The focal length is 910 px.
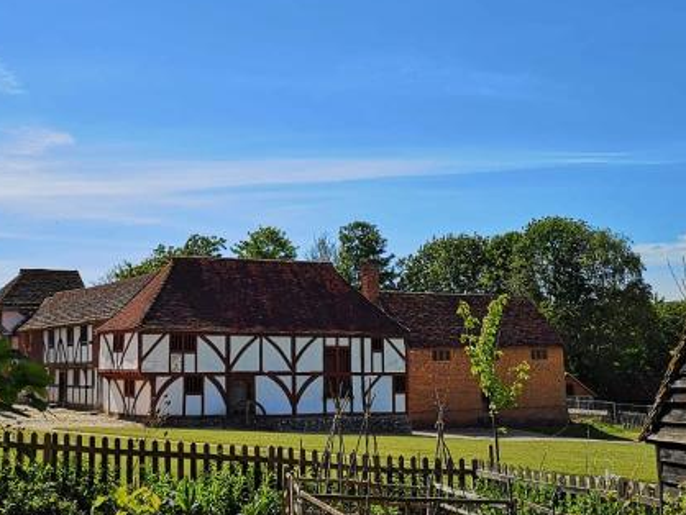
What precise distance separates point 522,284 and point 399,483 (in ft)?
177

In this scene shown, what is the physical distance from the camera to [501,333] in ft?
163

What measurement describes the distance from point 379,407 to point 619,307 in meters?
27.9

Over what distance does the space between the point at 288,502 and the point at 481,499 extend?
10.6 feet

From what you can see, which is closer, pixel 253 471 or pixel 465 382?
pixel 253 471

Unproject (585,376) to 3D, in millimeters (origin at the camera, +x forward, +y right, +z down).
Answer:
(59143, 14725, 7200)

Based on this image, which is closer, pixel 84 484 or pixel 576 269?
pixel 84 484

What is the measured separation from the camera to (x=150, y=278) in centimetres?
4140

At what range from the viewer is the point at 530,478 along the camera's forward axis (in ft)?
52.4

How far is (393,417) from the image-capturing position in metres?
41.0

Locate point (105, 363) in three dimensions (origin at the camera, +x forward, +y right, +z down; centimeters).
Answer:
(4138, -1084, 485)

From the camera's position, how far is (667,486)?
9908 millimetres

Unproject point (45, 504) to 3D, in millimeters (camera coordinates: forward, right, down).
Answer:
(14097, -4619, 3828)

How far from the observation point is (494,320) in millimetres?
21984

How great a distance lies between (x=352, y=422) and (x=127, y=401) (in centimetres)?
955

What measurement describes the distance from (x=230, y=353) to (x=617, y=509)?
26687mm

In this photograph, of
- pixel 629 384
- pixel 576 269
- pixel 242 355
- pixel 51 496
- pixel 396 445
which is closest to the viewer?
pixel 51 496

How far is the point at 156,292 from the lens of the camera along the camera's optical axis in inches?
1515

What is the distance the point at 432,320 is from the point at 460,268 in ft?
92.5

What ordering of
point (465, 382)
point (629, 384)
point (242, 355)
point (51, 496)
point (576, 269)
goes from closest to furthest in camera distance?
point (51, 496), point (242, 355), point (465, 382), point (629, 384), point (576, 269)

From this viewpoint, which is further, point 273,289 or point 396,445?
point 273,289

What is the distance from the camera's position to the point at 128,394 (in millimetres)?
38877

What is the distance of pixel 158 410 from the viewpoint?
119 feet
